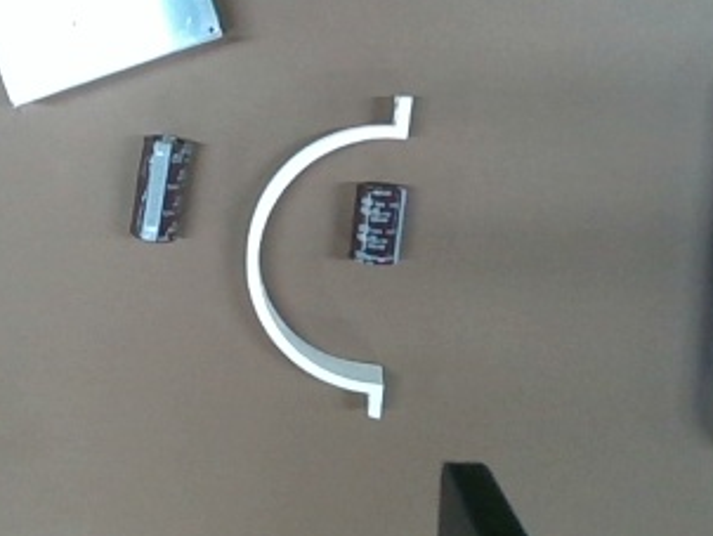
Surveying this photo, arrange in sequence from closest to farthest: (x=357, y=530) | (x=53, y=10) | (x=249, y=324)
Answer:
(x=53, y=10) < (x=249, y=324) < (x=357, y=530)

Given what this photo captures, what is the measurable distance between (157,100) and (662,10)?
309 mm

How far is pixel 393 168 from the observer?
573 millimetres

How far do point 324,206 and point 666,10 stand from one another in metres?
0.236

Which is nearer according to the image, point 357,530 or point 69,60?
point 69,60

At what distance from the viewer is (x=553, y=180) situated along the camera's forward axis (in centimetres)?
58.4

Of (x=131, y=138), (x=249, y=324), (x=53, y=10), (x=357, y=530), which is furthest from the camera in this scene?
(x=357, y=530)

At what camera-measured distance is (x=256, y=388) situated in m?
0.602

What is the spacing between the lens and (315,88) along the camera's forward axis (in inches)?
21.86

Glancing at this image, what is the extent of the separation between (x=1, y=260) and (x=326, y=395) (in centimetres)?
22.7

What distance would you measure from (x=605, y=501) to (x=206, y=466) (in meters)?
0.262

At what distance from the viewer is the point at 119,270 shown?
574 millimetres

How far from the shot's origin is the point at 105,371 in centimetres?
59.0

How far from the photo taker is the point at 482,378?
0.613 m

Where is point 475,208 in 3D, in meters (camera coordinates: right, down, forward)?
(0.072, -0.038, 0.584)

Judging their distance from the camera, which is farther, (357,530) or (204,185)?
(357,530)

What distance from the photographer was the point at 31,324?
1.895ft

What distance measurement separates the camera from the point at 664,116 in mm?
579

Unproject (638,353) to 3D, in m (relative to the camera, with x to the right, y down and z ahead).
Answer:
(0.175, 0.052, 0.618)

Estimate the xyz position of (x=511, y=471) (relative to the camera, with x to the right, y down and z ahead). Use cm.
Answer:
(9.7, 13.0, 63.2)

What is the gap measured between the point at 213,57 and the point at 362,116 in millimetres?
98

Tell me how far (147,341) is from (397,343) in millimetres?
160
